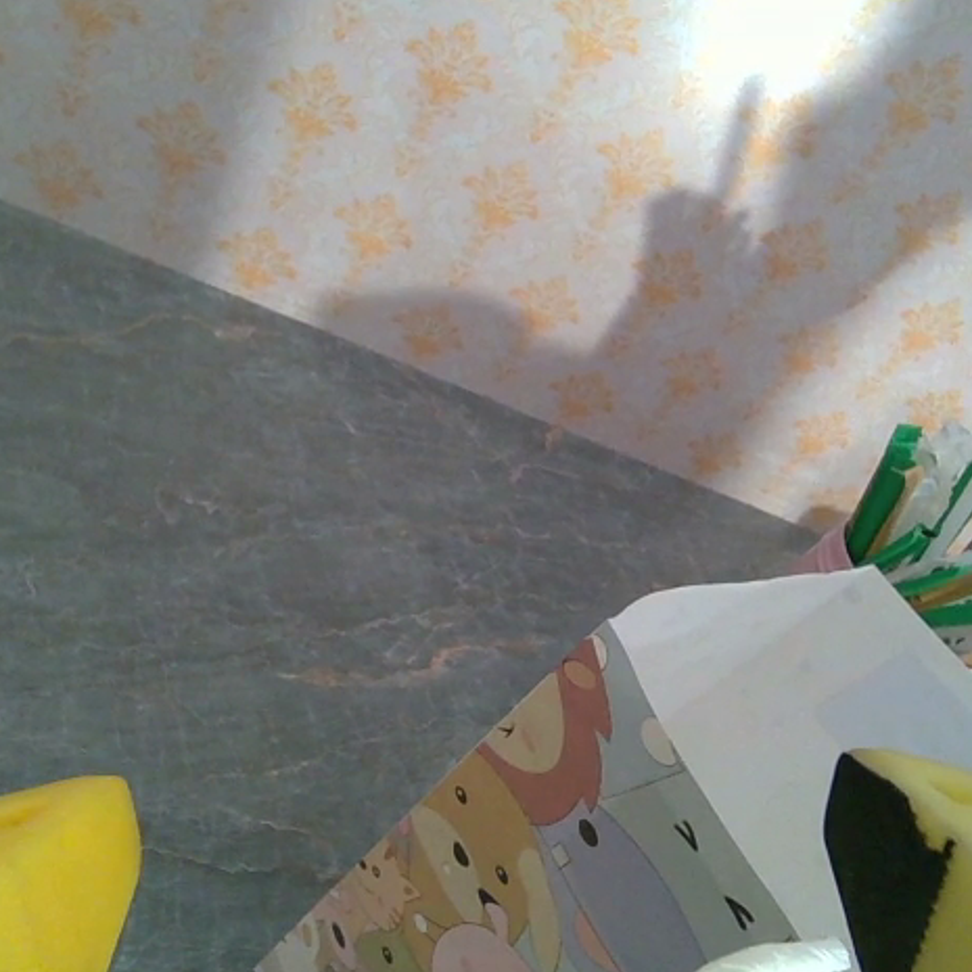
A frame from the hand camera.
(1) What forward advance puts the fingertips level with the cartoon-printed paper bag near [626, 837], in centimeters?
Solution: That'd be 5.2 cm.
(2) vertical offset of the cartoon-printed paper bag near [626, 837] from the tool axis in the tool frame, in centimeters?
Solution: You'd move 6.6 cm down.
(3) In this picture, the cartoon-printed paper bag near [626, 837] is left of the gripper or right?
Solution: Pretty sure it's right.
